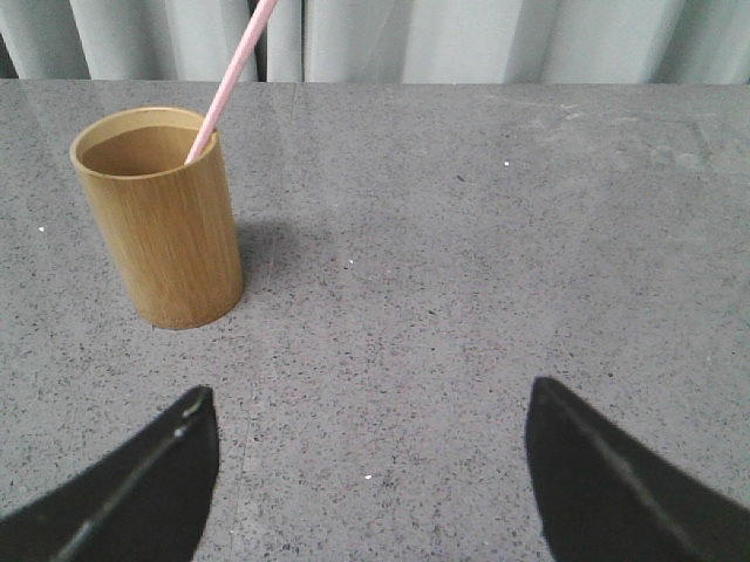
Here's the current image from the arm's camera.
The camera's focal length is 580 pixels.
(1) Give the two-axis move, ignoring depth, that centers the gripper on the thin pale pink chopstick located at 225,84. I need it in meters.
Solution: 0.088 m left; 0.052 m up
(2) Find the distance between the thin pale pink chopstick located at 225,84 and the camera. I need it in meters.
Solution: 0.330 m
